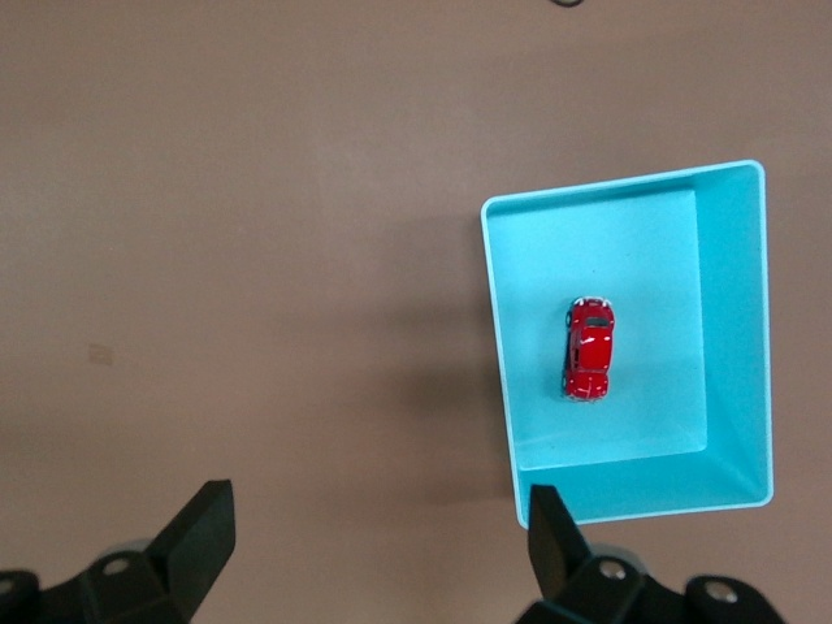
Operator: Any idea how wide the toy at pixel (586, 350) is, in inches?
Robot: Roughly 1.7 inches.
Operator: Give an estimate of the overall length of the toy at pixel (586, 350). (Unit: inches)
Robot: 4.2 inches.
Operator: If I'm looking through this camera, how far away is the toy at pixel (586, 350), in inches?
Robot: The camera is 20.3 inches from the toy at pixel (586, 350).
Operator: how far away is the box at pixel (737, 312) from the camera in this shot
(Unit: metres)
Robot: Around 0.481 metres.
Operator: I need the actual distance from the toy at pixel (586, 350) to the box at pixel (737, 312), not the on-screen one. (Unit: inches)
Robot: Just about 5.7 inches.
